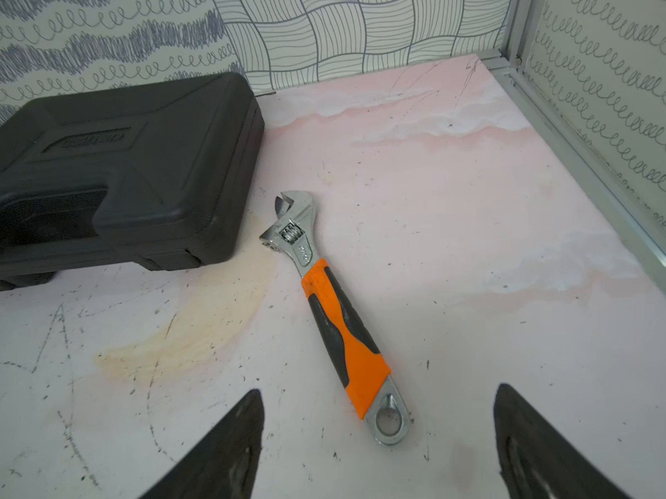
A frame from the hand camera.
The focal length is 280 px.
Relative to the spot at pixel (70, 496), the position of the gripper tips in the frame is higher.
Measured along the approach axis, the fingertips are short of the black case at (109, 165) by 150 mm.
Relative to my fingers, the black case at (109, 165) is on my left.
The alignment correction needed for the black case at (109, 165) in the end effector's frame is 204 mm left and 43 mm up.
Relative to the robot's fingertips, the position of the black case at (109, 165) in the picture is higher.
